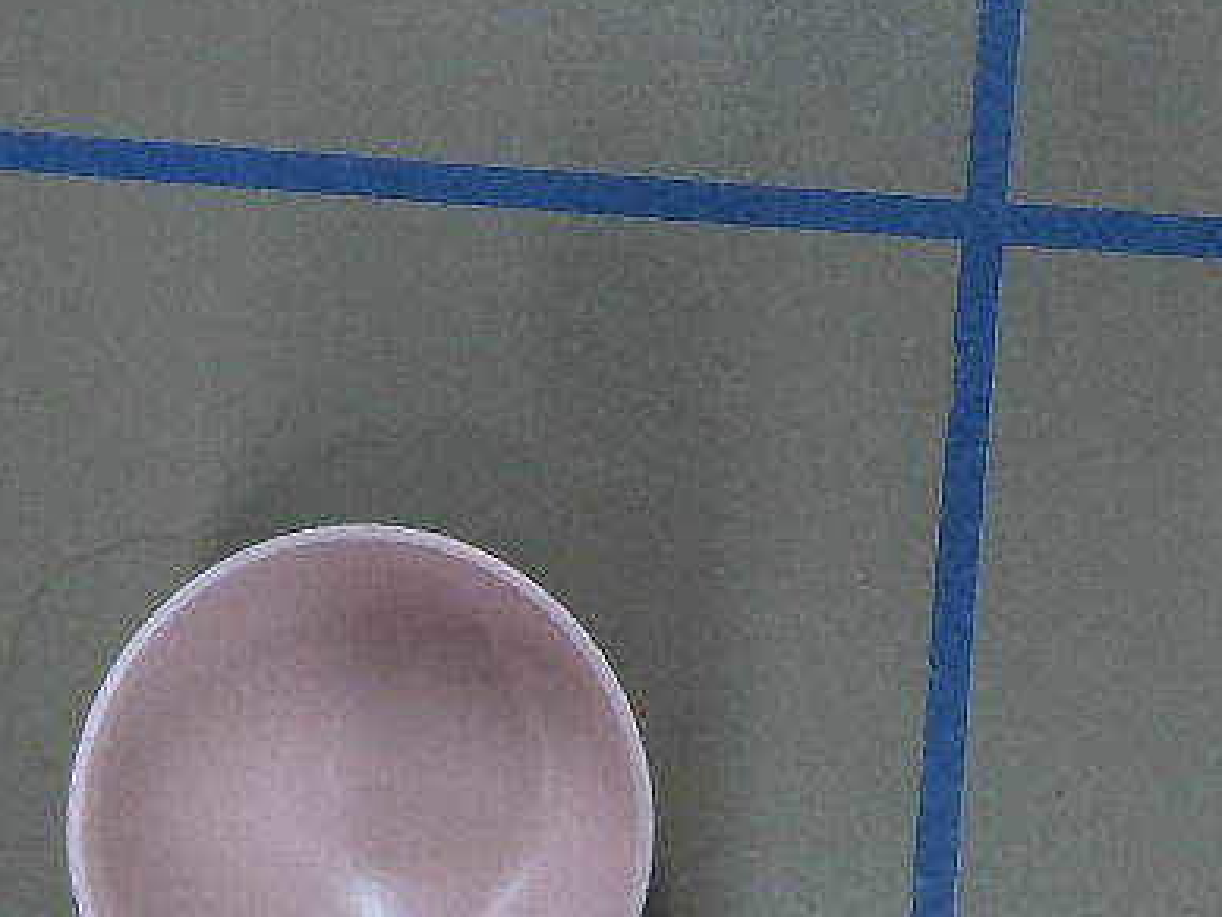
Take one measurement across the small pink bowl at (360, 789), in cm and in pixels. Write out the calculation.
Actual size ≈ 11.9 cm
Edge pixels: (67, 828), (650, 828)
Size in the image = 650 - 67 = 583 px
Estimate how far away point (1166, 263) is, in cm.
35.3
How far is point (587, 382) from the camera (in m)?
0.358
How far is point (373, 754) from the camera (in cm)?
35.1
